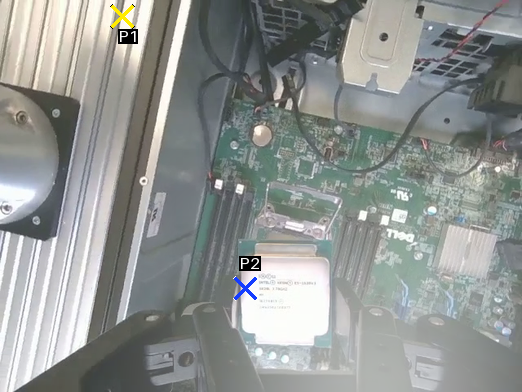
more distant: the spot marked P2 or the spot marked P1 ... the spot marked P1
